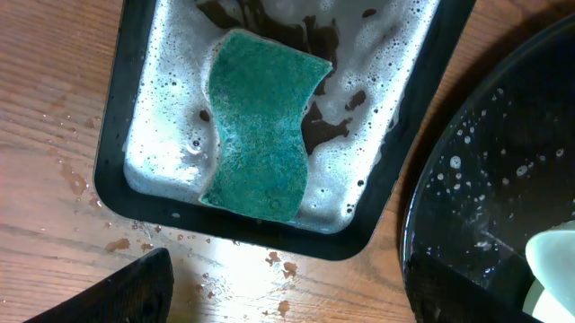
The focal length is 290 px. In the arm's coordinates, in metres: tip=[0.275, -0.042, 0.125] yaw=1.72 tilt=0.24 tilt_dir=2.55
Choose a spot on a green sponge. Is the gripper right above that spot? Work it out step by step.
Green sponge: pixel (266, 76)
Spot straight below the gripper: (262, 168)
Error right in the picture: about 0.003 m
Error up in the picture: about 0.059 m
Picture right, in the arm's axes = (cos(yaw), sin(yaw)) = (cos(1.72), sin(1.72)) = (-0.149, 0.989)
Picture up, in the arm's axes = (-sin(yaw), cos(yaw)) = (-0.989, -0.149)
Move = error right * picture right + error up * picture up = 0.003 * (-0.149, 0.989) + 0.059 * (-0.989, -0.149) = (-0.059, -0.006) m
New position = tip + move = (0.275, -0.042) + (-0.059, -0.006) = (0.216, -0.048) m
Distance to move = sqrt((-0.059)^2 + (-0.006)^2) = 0.059 m
Lined up (within 0.02 m)? 0.059 >= 0.02, so no
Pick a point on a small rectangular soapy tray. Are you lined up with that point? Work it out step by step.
Small rectangular soapy tray: pixel (332, 246)
Spot straight below the gripper: (262, 168)
Error right in the picture: about 0.053 m
Error up in the picture: about -0.066 m
Picture right, in the arm's axes = (cos(yaw), sin(yaw)) = (cos(1.72), sin(1.72)) = (-0.149, 0.989)
Picture up, in the arm's axes = (-sin(yaw), cos(yaw)) = (-0.989, -0.149)
Move = error right * picture right + error up * picture up = 0.053 * (-0.149, 0.989) + (-0.066) * (-0.989, -0.149) = (0.057, 0.062) m
New position = tip + move = (0.275, -0.042) + (0.057, 0.062) = (0.332, 0.020) m
Distance to move = sqrt(0.057^2 + 0.062^2) = 0.084 m
Lined up (within 0.02 m)? 0.084 >= 0.02, so no
